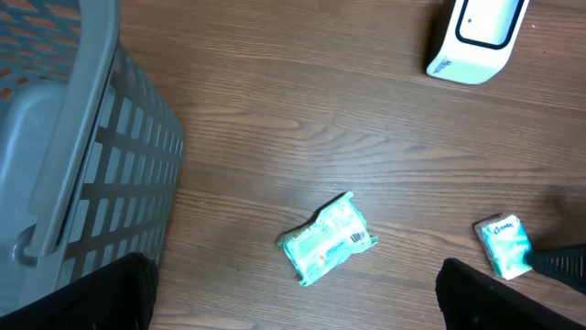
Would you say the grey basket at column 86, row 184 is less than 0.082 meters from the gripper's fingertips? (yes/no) no
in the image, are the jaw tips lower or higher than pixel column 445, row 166 The jaw tips are lower in the image.
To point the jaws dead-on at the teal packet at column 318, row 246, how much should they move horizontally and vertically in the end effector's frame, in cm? Move the gripper 3.0 centimeters right and 18.8 centimeters down.
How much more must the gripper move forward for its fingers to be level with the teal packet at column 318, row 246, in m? 0.228 meters more.
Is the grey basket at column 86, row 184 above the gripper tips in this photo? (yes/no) Yes.
